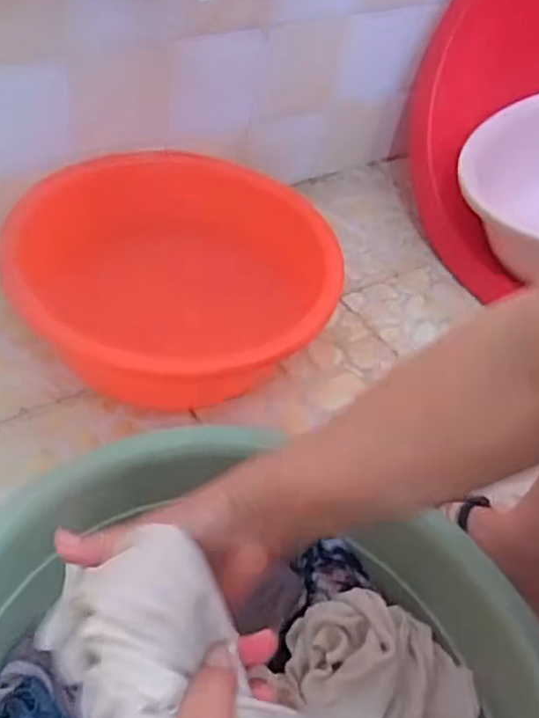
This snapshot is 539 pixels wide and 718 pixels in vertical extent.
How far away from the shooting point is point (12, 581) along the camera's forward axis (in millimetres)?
497

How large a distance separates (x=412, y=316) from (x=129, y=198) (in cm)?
41.8

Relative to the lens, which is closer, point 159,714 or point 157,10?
point 159,714

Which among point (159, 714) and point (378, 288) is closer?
point (159, 714)

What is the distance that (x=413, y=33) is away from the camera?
107.5cm

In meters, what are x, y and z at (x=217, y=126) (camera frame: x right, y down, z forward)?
(-0.082, -0.356, 1.034)

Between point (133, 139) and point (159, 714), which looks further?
point (133, 139)

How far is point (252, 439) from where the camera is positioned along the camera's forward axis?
23.11 inches

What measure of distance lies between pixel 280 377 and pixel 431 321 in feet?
0.831

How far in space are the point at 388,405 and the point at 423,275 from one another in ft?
2.286

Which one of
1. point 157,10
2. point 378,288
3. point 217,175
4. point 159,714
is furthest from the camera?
point 378,288

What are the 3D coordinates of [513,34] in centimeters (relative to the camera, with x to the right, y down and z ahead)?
(35.5, -48.0, 104.8)

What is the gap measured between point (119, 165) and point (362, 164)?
500mm

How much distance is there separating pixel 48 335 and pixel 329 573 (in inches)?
14.02

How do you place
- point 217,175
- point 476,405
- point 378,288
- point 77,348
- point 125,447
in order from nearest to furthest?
point 476,405, point 125,447, point 77,348, point 217,175, point 378,288

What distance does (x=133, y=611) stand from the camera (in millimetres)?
315

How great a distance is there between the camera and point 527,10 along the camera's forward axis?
103.0cm

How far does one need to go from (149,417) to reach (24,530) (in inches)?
11.55

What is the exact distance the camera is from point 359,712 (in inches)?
19.01

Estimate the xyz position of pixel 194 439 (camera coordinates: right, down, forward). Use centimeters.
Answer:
(-6.5, 6.8, 57.3)

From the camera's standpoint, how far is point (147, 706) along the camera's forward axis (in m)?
0.305

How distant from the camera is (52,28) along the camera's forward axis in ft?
2.517

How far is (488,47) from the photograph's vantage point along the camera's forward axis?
106.1cm
